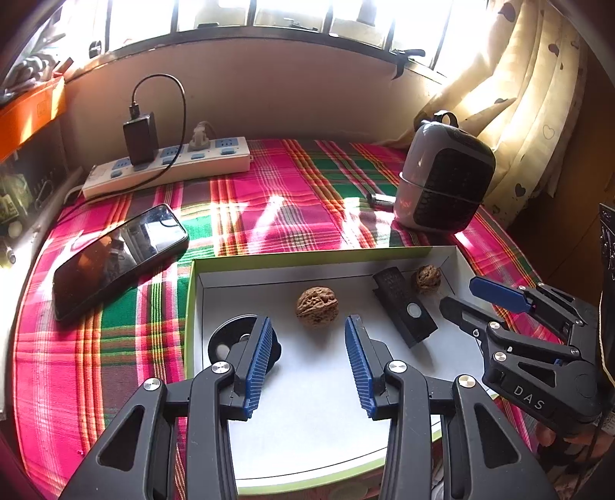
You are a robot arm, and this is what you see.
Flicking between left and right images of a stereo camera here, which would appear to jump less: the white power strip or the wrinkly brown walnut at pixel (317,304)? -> The white power strip.
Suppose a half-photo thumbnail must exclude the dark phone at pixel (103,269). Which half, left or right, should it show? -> Right.
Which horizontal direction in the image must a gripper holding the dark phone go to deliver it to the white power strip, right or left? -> Right.
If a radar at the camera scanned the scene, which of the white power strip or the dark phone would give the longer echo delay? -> The white power strip.
